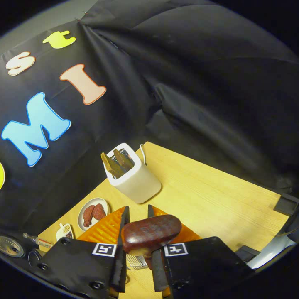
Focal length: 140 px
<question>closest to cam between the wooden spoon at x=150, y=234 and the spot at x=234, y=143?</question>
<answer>wooden spoon at x=150, y=234</answer>
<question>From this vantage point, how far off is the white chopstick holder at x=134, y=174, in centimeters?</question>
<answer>37.8</answer>
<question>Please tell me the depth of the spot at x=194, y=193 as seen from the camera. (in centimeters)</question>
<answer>39.3</answer>
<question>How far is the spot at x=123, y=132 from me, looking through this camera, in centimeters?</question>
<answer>81.6</answer>
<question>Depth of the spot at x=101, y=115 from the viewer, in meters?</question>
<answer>0.718</answer>
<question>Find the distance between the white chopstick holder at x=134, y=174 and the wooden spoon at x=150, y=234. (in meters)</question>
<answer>0.316</answer>
